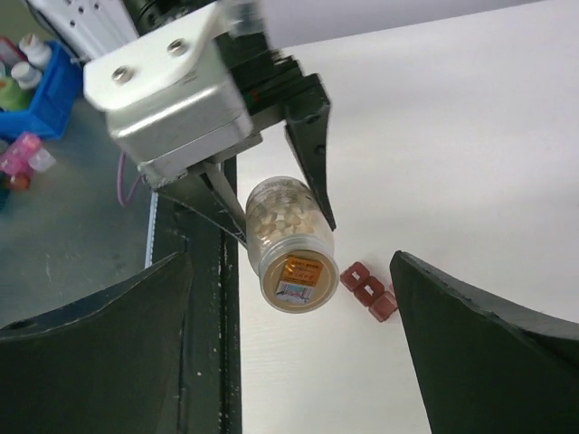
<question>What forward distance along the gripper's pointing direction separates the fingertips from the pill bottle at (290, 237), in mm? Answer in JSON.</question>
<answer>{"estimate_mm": 24}</answer>
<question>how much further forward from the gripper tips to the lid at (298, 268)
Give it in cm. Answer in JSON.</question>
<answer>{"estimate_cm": 1.0}</answer>
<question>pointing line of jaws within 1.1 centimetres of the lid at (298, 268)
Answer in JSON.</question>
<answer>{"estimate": false}</answer>
